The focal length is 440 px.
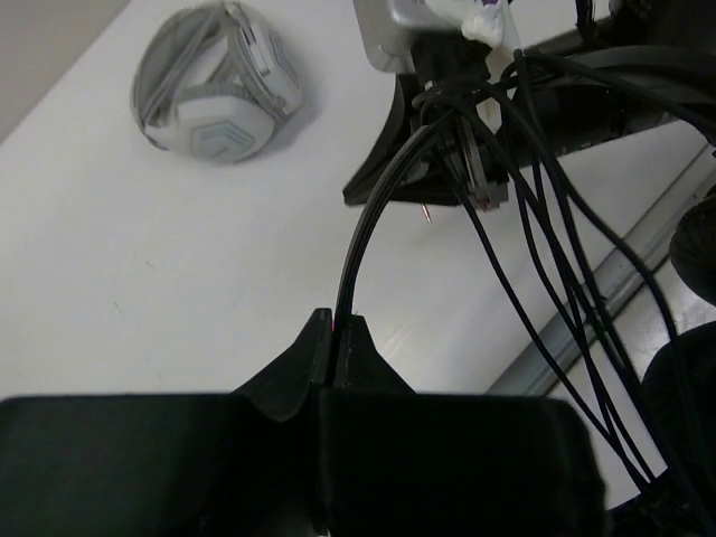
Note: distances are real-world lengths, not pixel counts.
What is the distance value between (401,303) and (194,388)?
249 mm

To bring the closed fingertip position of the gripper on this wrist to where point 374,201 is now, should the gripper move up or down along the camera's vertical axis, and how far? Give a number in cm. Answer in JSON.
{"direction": "up", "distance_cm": 3.6}

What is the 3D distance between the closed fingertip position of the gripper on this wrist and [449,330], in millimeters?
317

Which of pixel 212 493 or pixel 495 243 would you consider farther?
pixel 495 243

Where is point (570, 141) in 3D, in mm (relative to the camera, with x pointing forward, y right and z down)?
(209, 102, -63)

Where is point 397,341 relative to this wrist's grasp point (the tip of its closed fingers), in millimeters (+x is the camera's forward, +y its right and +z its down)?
(306, 47, 55)

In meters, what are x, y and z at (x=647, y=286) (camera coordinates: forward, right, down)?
(0.410, 0.273, 0.014)

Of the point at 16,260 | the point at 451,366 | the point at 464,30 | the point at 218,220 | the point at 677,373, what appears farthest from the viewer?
the point at 16,260

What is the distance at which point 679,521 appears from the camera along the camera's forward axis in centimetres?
15.0

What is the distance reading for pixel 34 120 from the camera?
23.89 inches

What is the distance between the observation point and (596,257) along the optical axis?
0.433 metres

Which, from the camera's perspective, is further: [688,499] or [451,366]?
[451,366]

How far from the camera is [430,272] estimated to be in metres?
0.462

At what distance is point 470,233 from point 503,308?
85 millimetres

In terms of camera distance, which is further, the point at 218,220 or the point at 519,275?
the point at 218,220

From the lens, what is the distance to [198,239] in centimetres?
52.2

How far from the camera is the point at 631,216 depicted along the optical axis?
0.433m

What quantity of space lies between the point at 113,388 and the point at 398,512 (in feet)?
1.870

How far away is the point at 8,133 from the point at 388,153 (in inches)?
24.94

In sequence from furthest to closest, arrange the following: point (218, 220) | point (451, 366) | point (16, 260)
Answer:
point (16, 260), point (218, 220), point (451, 366)

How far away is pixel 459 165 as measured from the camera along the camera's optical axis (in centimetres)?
20.7

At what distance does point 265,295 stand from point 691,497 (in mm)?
411

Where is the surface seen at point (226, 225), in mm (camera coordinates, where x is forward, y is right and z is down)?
(518, -155, -56)

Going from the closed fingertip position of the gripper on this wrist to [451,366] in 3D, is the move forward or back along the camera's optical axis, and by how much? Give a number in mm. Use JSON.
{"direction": "forward", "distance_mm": 291}

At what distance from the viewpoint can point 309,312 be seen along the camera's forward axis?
479 mm

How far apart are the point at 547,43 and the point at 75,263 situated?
1.875 ft

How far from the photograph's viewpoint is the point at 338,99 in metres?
0.521
